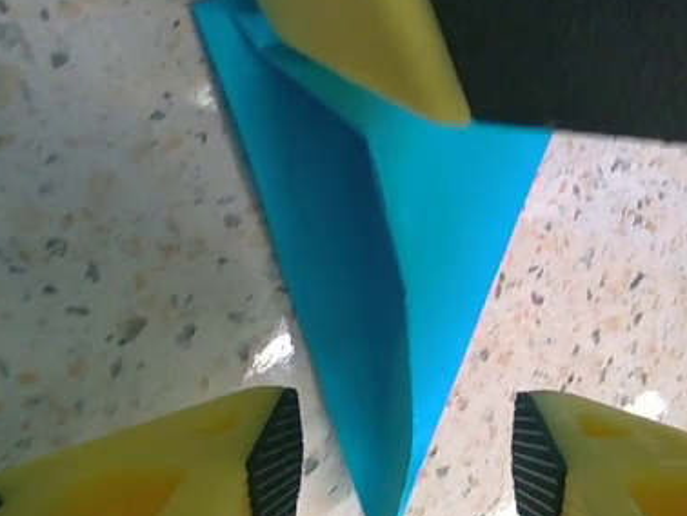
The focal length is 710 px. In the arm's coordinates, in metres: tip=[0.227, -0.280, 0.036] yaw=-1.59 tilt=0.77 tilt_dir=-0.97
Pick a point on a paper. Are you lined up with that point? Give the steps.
Paper: pixel (391, 209)
Spot straight below the gripper: (309, 369)
Error right in the picture ≈ 0.016 m
Error up in the picture ≈ 0.025 m
Picture right, in the arm's axes = (cos(yaw), sin(yaw)) = (cos(-1.59), sin(-1.59)) = (-0.019, -1.000)
Picture up, in the arm's axes = (-sin(yaw), cos(yaw)) = (1.000, -0.019)
Move = error right × picture right + error up × picture up = 0.016 × (-0.019, -1.000) + 0.025 × (1.000, -0.019) = (0.025, -0.016) m
New position = tip + move = (0.227, -0.280) + (0.025, -0.016) = (0.252, -0.296) m
Distance to move = √(0.025² + (-0.016)²) = 0.030 m
Lined up (within 0.02 m)? 0.030 ≥ 0.02, so no
